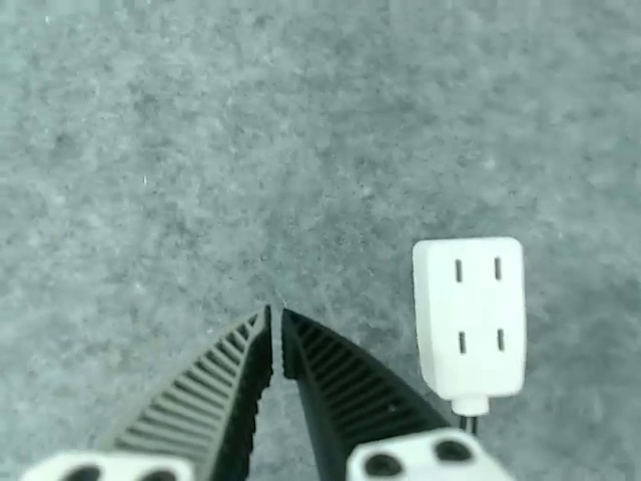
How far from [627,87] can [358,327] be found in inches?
5.34

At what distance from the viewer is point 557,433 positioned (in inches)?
6.14

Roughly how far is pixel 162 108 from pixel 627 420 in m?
0.195

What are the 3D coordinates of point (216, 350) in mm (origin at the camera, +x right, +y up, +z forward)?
(-24, -26, 106)

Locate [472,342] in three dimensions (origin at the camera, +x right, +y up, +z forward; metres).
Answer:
(0.046, -0.030, 0.137)

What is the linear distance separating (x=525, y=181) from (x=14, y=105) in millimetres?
180

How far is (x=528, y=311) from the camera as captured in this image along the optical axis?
0.523 ft

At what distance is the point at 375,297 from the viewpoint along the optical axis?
15.6 cm

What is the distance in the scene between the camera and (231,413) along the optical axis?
87mm

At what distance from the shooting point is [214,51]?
16.0cm

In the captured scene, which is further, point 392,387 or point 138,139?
point 138,139

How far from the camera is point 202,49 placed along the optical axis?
0.525 feet

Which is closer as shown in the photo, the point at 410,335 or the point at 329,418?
the point at 329,418

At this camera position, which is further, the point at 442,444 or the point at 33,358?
the point at 33,358

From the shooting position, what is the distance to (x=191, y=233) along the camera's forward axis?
15.4cm

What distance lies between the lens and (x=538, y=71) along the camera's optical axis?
16.8cm

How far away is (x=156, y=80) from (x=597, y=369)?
0.184 meters

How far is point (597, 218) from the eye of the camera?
0.539 feet

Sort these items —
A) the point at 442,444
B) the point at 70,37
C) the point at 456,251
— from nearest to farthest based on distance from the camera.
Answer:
the point at 442,444 < the point at 456,251 < the point at 70,37

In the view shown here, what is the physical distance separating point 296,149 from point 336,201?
23mm

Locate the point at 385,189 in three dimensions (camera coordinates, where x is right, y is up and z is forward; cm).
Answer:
(2.3, 1.8, 16.0)

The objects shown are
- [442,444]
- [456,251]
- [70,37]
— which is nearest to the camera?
[442,444]
